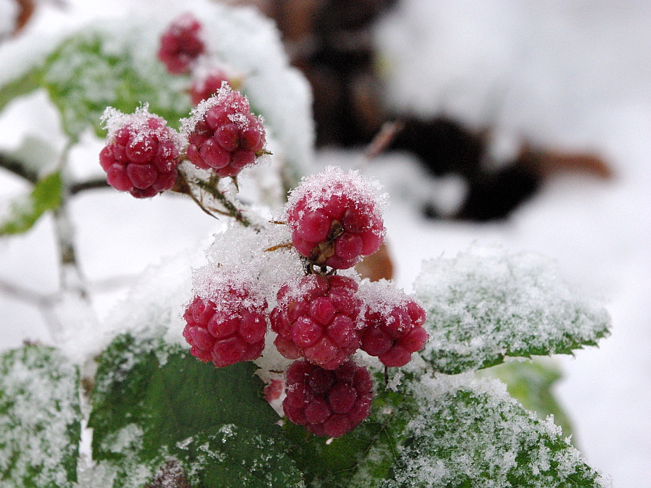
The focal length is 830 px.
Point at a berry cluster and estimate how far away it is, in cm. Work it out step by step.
Location: (316, 305)
Edge pixels: (310, 177), (321, 434)
Size in pixels = √((321 − 310)² + (434 − 177)²) = 257 px
Real size ≈ 3.7 cm
Depth = focal length × real size ÷ size in pixels = 830 × 3.7 ÷ 257 = 11.9 cm
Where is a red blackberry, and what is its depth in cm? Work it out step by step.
Location: (334, 218)
Edge pixels: (308, 177), (359, 258)
Size in pixels = √((359 − 308)² + (258 − 177)²) = 96 px
Real size ≈ 1.3 cm
Depth = focal length × real size ÷ size in pixels = 830 × 1.3 ÷ 96 = 11.2 cm
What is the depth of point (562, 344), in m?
0.13
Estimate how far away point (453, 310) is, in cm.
13.5
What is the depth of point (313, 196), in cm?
11.8
